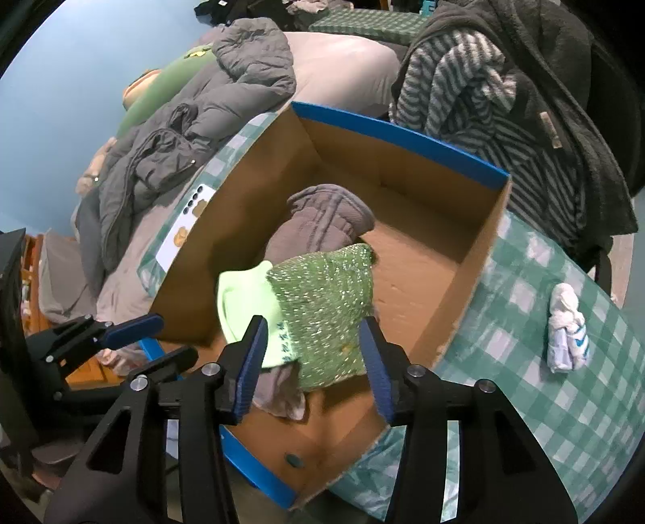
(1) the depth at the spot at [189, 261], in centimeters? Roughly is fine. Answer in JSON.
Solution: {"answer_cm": 23}
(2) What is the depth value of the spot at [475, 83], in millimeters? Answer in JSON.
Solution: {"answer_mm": 228}
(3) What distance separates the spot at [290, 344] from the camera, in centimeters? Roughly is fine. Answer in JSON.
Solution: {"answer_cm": 19}
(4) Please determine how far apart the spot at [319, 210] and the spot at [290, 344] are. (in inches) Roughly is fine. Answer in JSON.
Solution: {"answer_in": 5}
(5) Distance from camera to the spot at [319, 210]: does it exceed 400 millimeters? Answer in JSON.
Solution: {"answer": false}
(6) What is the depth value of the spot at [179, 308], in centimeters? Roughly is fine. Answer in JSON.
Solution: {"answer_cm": 24}
